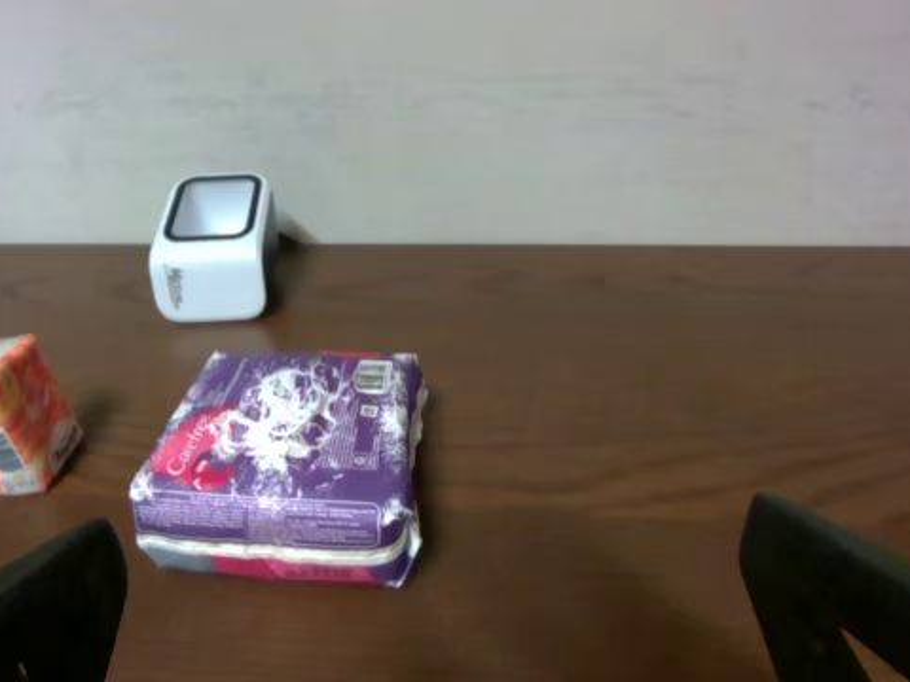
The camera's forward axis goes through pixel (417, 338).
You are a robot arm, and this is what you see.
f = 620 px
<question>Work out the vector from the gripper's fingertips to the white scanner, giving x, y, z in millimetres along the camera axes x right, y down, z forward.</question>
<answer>-153, -110, 370</answer>
